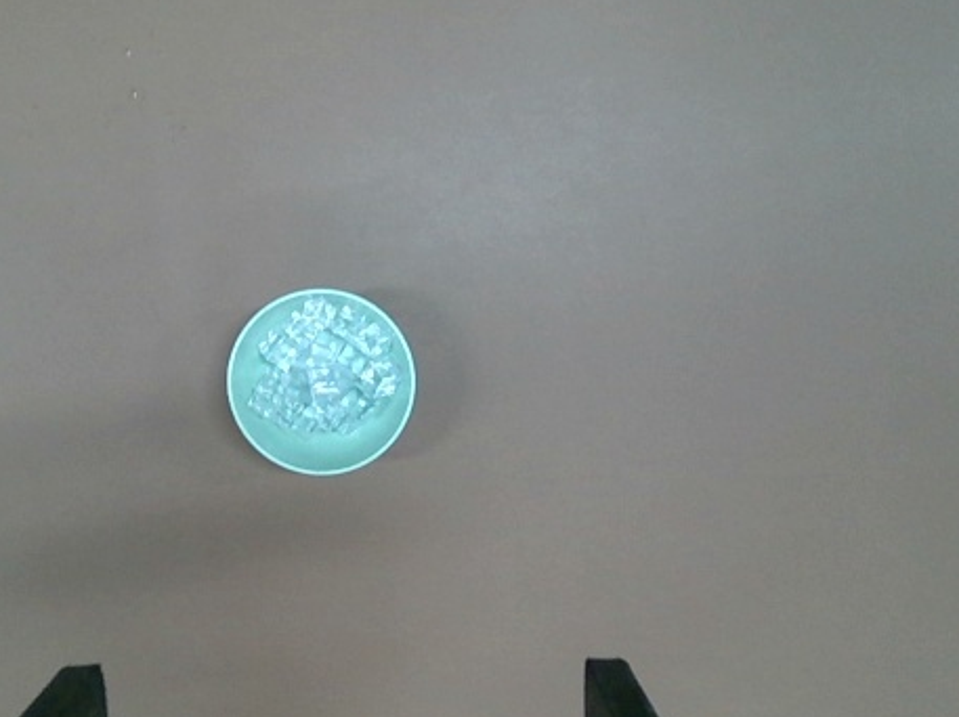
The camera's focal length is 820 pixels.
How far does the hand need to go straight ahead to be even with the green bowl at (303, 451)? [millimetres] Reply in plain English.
Counting only the direction the gripper points, the green bowl at (303, 451) is ahead of the jaw tips by 444 mm.
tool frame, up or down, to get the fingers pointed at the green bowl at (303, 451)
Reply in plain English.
In the end effector's frame, pointing straight at the green bowl at (303, 451) requires the gripper to move down.
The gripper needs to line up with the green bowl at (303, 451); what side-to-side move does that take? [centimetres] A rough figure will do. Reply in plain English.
Measured left/right from the fingertips, the green bowl at (303, 451) sits 6 cm to the left.
